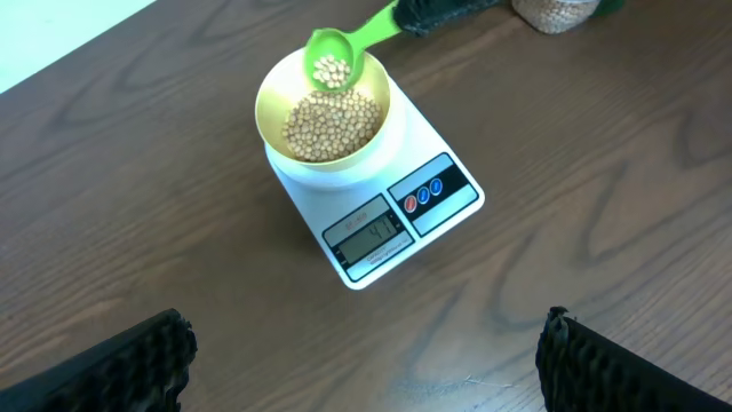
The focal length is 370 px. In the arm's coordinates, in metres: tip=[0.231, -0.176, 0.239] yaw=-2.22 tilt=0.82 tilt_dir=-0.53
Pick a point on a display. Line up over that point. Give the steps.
Display: at (380, 230)
Spot straight below the gripper: (400, 343)
Error right in the image ≈ -0.016 m
Error up in the image ≈ 0.097 m
Image right, in the arm's axes = (cos(yaw), sin(yaw)) = (cos(-2.22), sin(-2.22)) = (-0.605, -0.797)
Image up, in the arm's axes = (-sin(yaw), cos(yaw)) = (0.797, -0.605)
Move = error right × image right + error up × image up = -0.016 × (-0.605, -0.797) + 0.097 × (0.797, -0.605) = (0.087, -0.046) m
Goal = tip + move = (0.231, -0.176) + (0.087, -0.046) = (0.318, -0.222) m
Distance to move = √(0.087² + (-0.046)²) = 0.098 m
Lined up to begin with (within 0.02 m)? 0.098 ≥ 0.02, so no
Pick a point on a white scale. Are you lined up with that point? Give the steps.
White scale: at (410, 193)
Spot straight below the gripper: (400, 343)
Error right in the image ≈ 0.012 m
Error up in the image ≈ 0.131 m
Image right, in the arm's axes = (cos(yaw), sin(yaw)) = (cos(-2.22), sin(-2.22)) = (-0.605, -0.797)
Image up, in the arm's axes = (-sin(yaw), cos(yaw)) = (0.797, -0.605)
Move = error right × image right + error up × image up = 0.012 × (-0.605, -0.797) + 0.131 × (0.797, -0.605) = (0.097, -0.089) m
Goal = tip + move = (0.231, -0.176) + (0.097, -0.089) = (0.328, -0.265) m
Distance to move = √(0.097² + (-0.089)²) = 0.132 m
Lined up (within 0.02 m)? 0.132 ≥ 0.02, so no
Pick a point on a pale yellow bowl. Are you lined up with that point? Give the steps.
Pale yellow bowl: at (286, 86)
Spot straight below the gripper: (400, 343)
Error right in the image ≈ -0.099 m
Error up in the image ≈ 0.223 m
Image right, in the arm's axes = (cos(yaw), sin(yaw)) = (cos(-2.22), sin(-2.22)) = (-0.605, -0.797)
Image up, in the arm's axes = (-sin(yaw), cos(yaw)) = (0.797, -0.605)
Move = error right × image right + error up × image up = -0.099 × (-0.605, -0.797) + 0.223 × (0.797, -0.605) = (0.238, -0.056) m
Goal = tip + move = (0.231, -0.176) + (0.238, -0.056) = (0.469, -0.232) m
Distance to move = √(0.238² + (-0.056)²) = 0.244 m
Lined up (within 0.02 m)? 0.244 ≥ 0.02, so no
